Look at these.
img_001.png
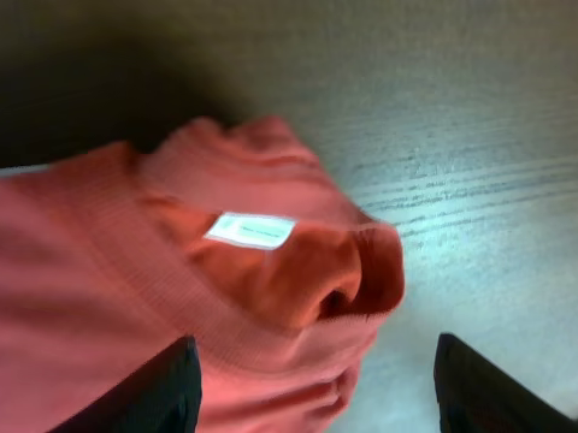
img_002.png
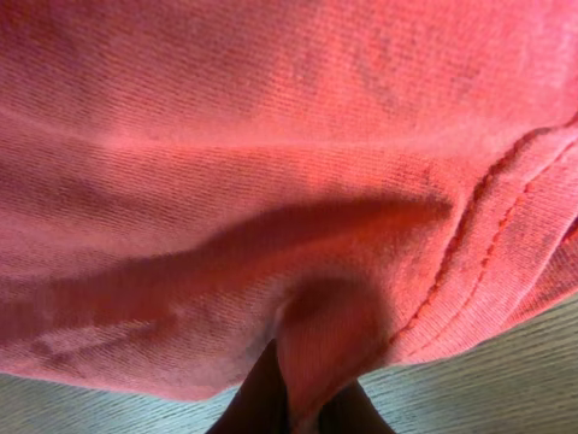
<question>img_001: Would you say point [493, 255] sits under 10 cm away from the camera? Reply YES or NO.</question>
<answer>NO.</answer>
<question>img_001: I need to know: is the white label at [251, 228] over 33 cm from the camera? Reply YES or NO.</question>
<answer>NO.</answer>
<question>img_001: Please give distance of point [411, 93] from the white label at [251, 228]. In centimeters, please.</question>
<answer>Roughly 11.5 cm in a straight line.</answer>
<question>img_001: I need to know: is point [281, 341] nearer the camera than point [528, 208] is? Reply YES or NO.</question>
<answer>YES.</answer>
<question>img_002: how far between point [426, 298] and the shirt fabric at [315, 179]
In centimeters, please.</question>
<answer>Around 3.3 cm.</answer>
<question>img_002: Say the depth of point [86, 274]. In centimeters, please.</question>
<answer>9.6 cm.</answer>
